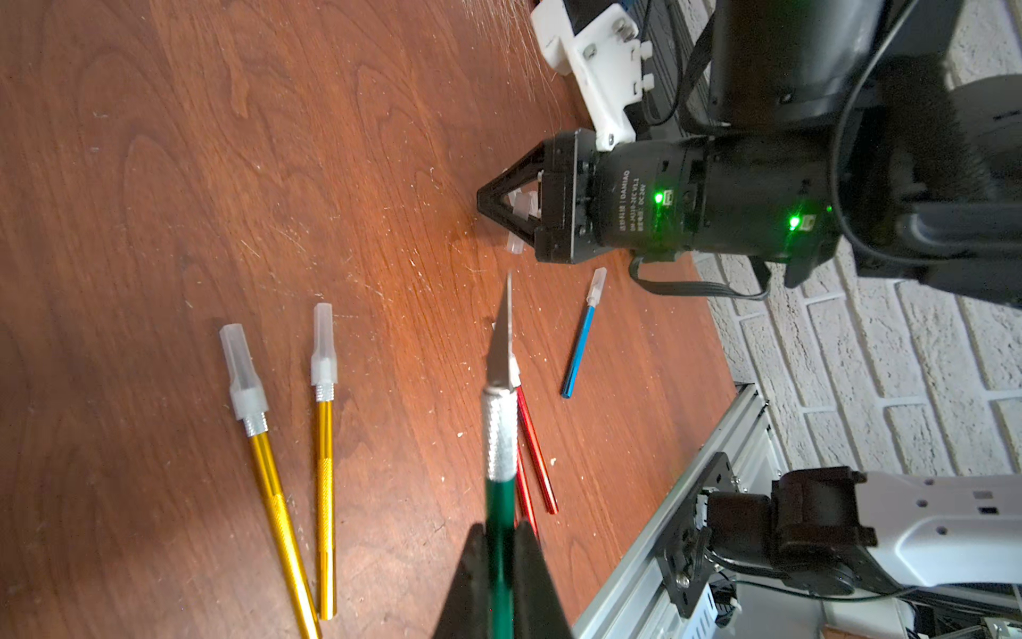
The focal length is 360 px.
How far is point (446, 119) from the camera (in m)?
0.289
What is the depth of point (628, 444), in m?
0.356
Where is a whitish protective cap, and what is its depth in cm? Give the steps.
Pixel: (246, 387)
Edges: (231, 324), (253, 417)
Apparent size = √((253 − 231)² + (417 − 324)²) = 96 px
Physical size ≈ 4.1 cm
Distance = focal length × physical size ÷ apparent size = 360 × 4.1 ÷ 96 = 15.4 cm
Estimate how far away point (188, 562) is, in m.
0.146
